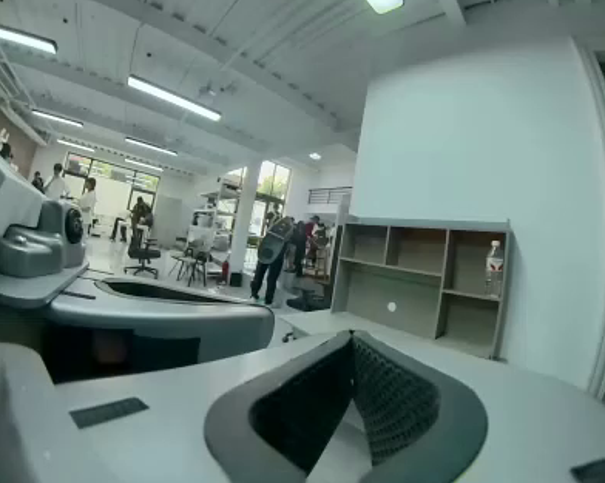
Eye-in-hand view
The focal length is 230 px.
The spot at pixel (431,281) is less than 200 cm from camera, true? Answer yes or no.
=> yes
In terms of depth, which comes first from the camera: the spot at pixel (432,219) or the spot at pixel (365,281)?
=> spot at pixel (432,219)
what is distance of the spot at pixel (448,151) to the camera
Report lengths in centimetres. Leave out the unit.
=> 97.9
